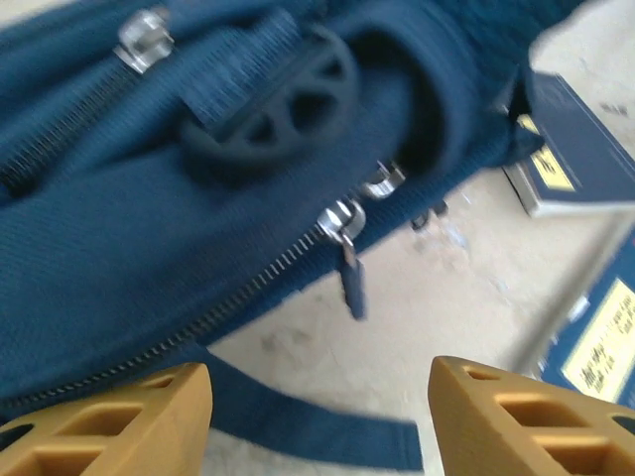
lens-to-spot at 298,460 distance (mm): 197
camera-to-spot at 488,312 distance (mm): 256
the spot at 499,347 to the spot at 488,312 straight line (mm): 24
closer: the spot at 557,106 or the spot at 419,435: spot at 419,435
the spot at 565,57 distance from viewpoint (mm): 464
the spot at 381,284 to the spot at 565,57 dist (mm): 413
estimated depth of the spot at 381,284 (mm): 261
